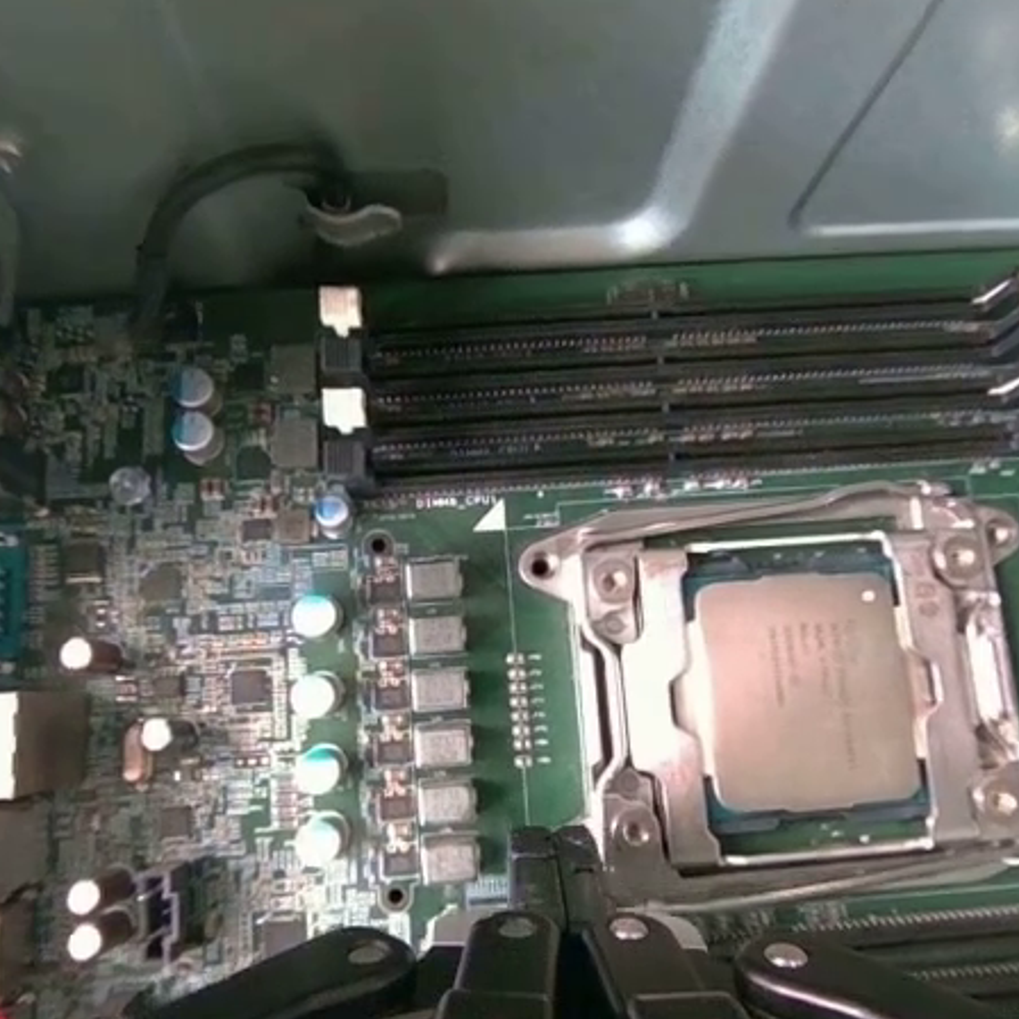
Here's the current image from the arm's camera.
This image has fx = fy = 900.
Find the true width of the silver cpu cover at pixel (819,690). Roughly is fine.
Around 8 cm across.
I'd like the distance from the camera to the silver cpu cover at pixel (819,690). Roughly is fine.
The camera is 17 cm from the silver cpu cover at pixel (819,690).
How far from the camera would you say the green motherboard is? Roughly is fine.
It's 18 cm away.
